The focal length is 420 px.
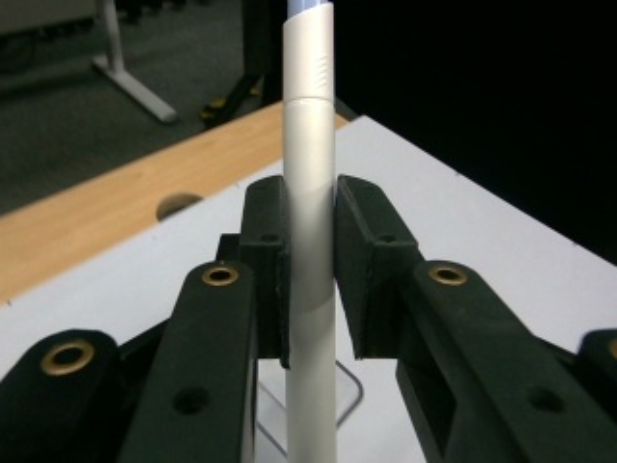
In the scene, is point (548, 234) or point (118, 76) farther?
point (118, 76)

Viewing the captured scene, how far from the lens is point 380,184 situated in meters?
0.418

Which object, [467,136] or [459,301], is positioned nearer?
[459,301]

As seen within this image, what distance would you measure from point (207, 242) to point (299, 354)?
0.251m

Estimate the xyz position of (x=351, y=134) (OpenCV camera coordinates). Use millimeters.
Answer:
(47, -108, 468)

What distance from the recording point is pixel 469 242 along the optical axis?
0.385 meters

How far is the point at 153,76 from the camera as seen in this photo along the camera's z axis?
1.727 m

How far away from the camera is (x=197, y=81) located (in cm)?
175.0

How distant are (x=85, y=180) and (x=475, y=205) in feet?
3.952

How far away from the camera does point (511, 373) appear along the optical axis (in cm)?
5.6

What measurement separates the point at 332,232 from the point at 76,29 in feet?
7.556

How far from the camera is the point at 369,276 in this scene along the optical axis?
0.082 metres

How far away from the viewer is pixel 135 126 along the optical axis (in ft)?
4.845

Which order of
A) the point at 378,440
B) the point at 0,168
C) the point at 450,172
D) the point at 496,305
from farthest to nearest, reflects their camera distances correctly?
the point at 0,168 > the point at 450,172 > the point at 378,440 > the point at 496,305

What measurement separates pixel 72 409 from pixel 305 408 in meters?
0.057

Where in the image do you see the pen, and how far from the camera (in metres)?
(307,174), 0.095 metres

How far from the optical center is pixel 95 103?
60.27 inches

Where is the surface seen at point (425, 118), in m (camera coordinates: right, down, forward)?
(0.247, -0.240, 0.908)
